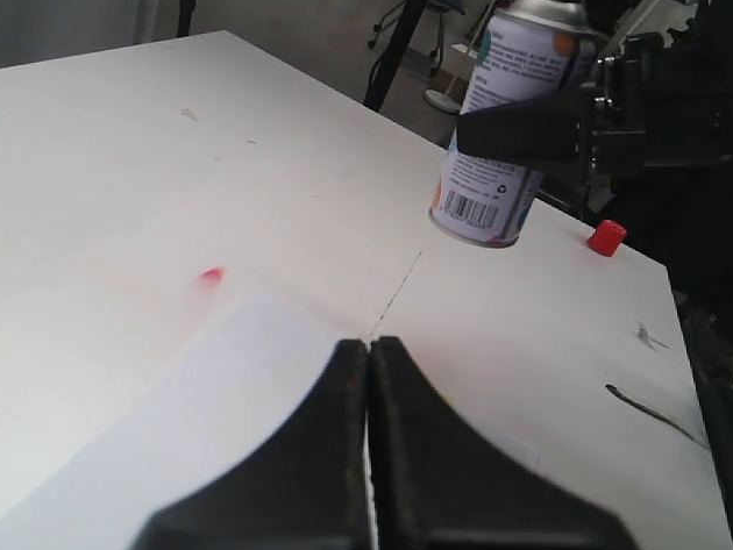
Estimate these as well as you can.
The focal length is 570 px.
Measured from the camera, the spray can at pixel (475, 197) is 11 in away.
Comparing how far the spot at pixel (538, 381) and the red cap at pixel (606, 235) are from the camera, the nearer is the spot at pixel (538, 381).
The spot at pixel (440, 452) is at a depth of 3 in.
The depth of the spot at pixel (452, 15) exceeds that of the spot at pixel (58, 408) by 142 in.
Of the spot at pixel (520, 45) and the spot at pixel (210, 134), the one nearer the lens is the spot at pixel (520, 45).
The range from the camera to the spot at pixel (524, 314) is 21 in.
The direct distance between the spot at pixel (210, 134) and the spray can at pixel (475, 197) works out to 15 in.
